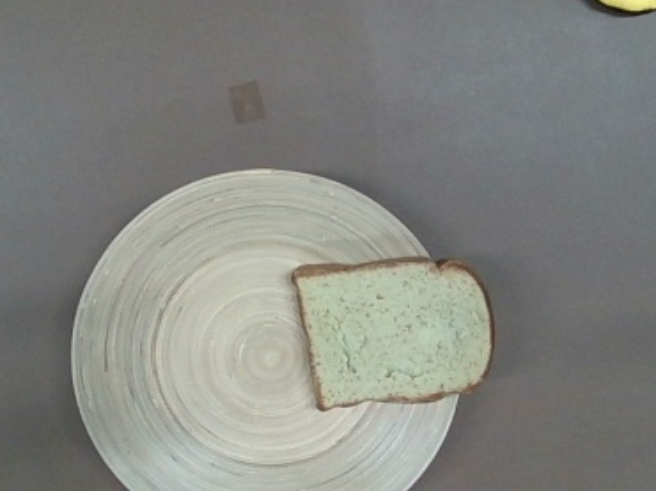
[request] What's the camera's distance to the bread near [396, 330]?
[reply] Looking through the camera, the bread near [396, 330] is about 51.9cm away.
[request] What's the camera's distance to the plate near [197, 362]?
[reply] Looking through the camera, the plate near [197, 362] is about 55.6cm away.
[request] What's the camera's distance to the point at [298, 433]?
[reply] Looking through the camera, the point at [298, 433] is about 56.6cm away.
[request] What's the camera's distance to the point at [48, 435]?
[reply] Looking through the camera, the point at [48, 435] is about 56.8cm away.
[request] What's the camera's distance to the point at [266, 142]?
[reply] Looking through the camera, the point at [266, 142] is about 55.0cm away.
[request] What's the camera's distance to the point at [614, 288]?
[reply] Looking through the camera, the point at [614, 288] is about 56.6cm away.
